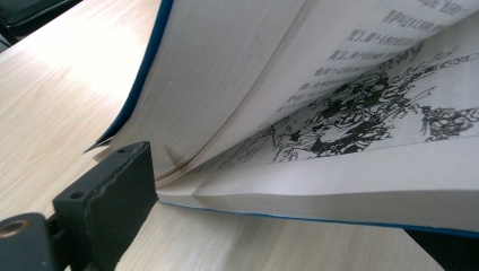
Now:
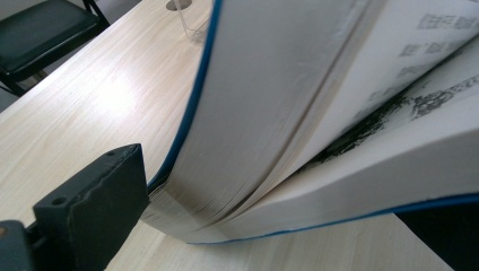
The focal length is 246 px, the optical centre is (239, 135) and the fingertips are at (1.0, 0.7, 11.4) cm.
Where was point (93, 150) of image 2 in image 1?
[87, 104]
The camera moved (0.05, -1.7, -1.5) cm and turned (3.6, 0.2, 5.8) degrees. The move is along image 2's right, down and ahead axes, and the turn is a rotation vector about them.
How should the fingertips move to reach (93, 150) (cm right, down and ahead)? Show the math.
Match in image 1: (87, 104)
Lens distortion: small
Without the rotation = (87, 104) rotated by (-3.6, -0.2, -5.8) degrees = (85, 135)
Disparity in y = 135 - 150 = -15 px
Pixels from centre = 135 - 135 = 0 px
Depth = (focal length × move down - pixels from centre × move ahead) / disparity = (246 × (-1.7) - 0 × (-1.5)) / (-15) = (-418.2 - 0) / (-15) = -418.2 / (-15) = 27.9 cm
Right of the camera ≈ -16.8 cm
Down from the camera ≈ 1.7 cm
From the fingertips = (right, down, depth) - fingertips = (-16.8, 1.7, 27.9) - (1.0, 0.7, 11.4) = (-17.8, 1.0, 16.5) cm
Between the fingers? no
